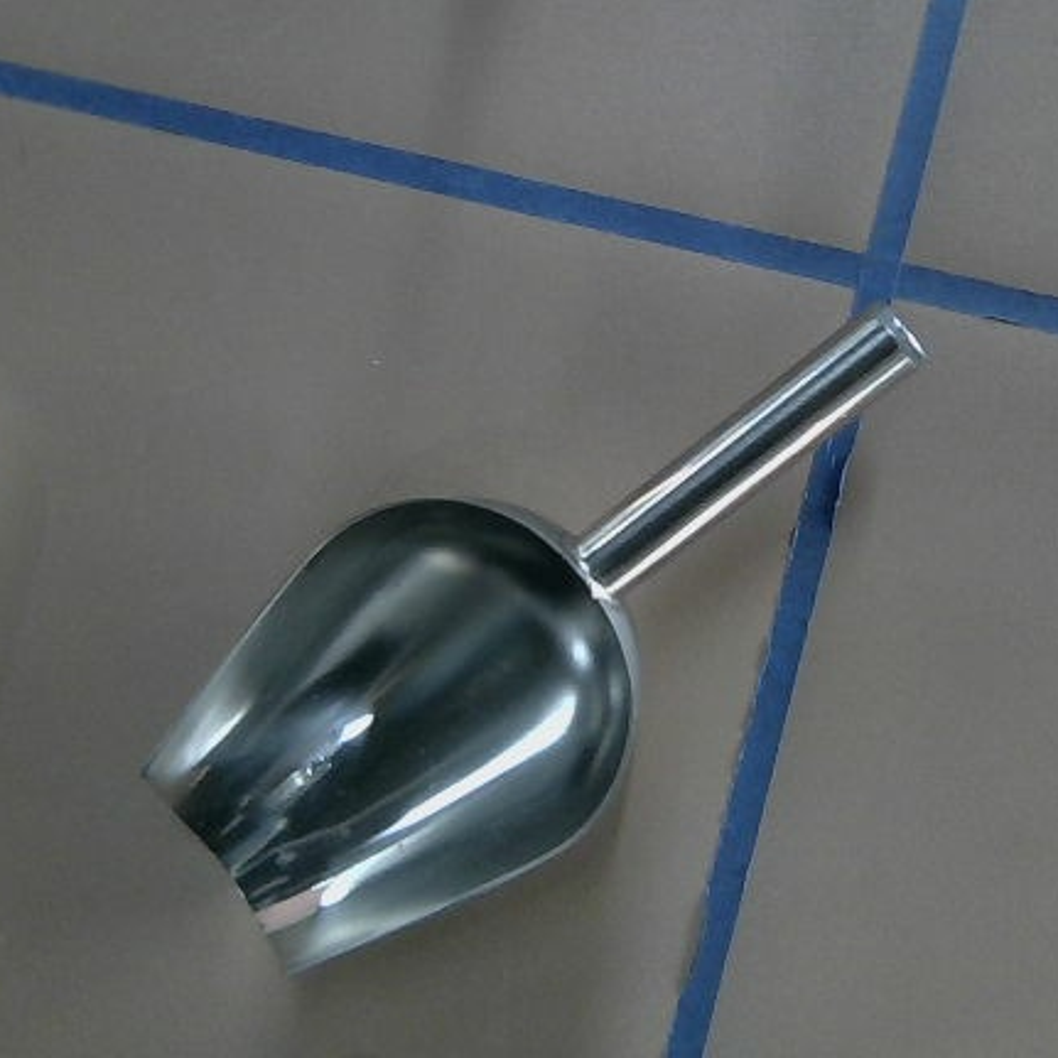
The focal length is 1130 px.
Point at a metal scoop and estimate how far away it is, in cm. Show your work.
Location: (423, 727)
Edges: (220, 862), (918, 345)
Span in the image = sqrt((918 - 220)^2 + (862 - 345)^2) = 869 px
True span: about 23.0 cm
Distance = focal length * true span / span in the image = 1130 * 23.0 / 869 = 29.9 cm
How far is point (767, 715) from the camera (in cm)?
31.6
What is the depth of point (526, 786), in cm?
29.4
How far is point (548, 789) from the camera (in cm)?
29.3
